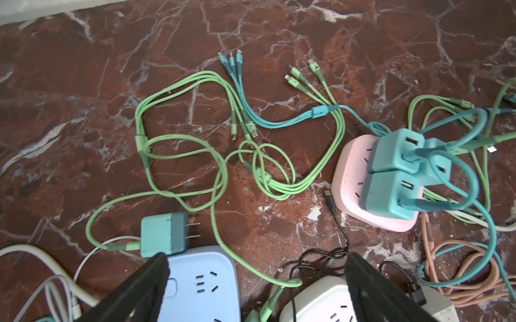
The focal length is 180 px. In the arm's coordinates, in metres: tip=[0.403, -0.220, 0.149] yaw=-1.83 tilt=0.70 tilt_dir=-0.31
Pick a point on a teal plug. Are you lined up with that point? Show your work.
Teal plug: at (395, 144)
Going straight down, the gripper lands at: (250, 229)
Error right in the image: about 0.143 m
Error up in the image: about 0.081 m
Image right, in the arm's axes = (cos(yaw), sin(yaw)) = (cos(-1.83), sin(-1.83)) = (-0.256, -0.967)
Image up, in the arm's axes = (-sin(yaw), cos(yaw)) = (0.967, -0.256)
Move = error right * image right + error up * image up = 0.143 * (-0.256, -0.967) + 0.081 * (0.967, -0.256) = (0.042, -0.159) m
Target = tip + move = (0.403, -0.220) + (0.042, -0.159) = (0.445, -0.379) m
Distance to move = sqrt(0.042^2 + (-0.159)^2) = 0.164 m
Lined up (within 0.02 m)? 0.164 >= 0.02, so no
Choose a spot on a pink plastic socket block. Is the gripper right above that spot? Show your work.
Pink plastic socket block: at (350, 175)
Going straight down, the gripper lands at: (250, 229)
Error right in the image: about 0.120 m
Error up in the image: about 0.060 m
Image right, in the arm's axes = (cos(yaw), sin(yaw)) = (cos(-1.83), sin(-1.83)) = (-0.256, -0.967)
Image up, in the arm's axes = (-sin(yaw), cos(yaw)) = (0.967, -0.256)
Move = error right * image right + error up * image up = 0.120 * (-0.256, -0.967) + 0.060 * (0.967, -0.256) = (0.027, -0.131) m
Target = tip + move = (0.403, -0.220) + (0.027, -0.131) = (0.430, -0.351) m
Distance to move = sqrt(0.027^2 + (-0.131)^2) = 0.134 m
Lined up (within 0.02 m)? 0.134 >= 0.02, so no
